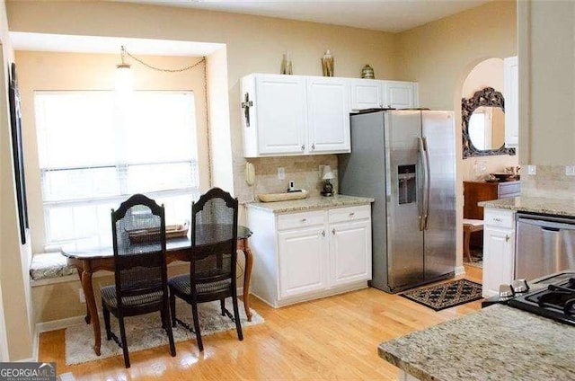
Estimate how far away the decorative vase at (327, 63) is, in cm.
480.5
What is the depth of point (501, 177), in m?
6.197
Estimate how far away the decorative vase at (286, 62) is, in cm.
461.7
